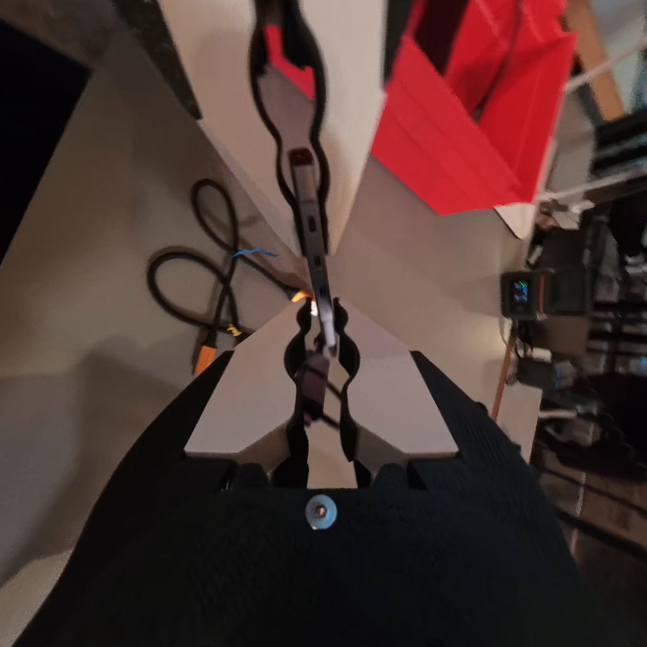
From where the picture was taken, the hub at column 311, row 217 is about four inches away.
Seen from the camera, the grey plug at column 315, row 376 lies at a depth of six inches.
From where the picture was taken, the spot at column 607, row 219 is about seventy-six inches away.
Relative to the camera, the spot at column 69, row 181 sits at a depth of seven inches.
As the crow flies, the grey plug at column 315, row 376 to the hub at column 311, row 217 is three inches.
